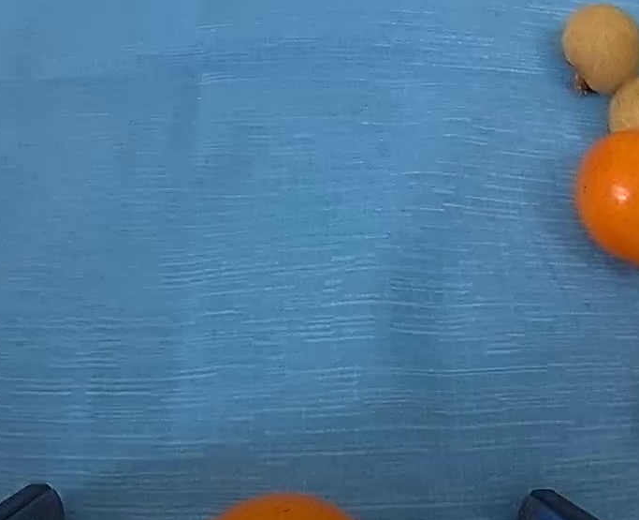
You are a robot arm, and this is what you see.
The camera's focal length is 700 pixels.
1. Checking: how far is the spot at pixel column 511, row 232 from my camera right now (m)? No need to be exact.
From where the picture was taken, the spot at pixel column 511, row 232 is about 0.17m away.
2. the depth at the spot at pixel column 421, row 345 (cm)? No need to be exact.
Relative to the camera, the spot at pixel column 421, row 345 sits at a depth of 16cm.
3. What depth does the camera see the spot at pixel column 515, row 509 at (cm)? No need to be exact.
From the lens, the spot at pixel column 515, row 509 is about 14cm away.
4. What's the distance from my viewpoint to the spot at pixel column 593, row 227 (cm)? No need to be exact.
The distance between the lens and the spot at pixel column 593, row 227 is 16cm.
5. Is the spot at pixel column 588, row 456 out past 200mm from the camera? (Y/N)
N
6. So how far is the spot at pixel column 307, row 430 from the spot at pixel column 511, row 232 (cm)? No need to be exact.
The actual distance between the spot at pixel column 307, row 430 and the spot at pixel column 511, row 232 is close to 7cm.
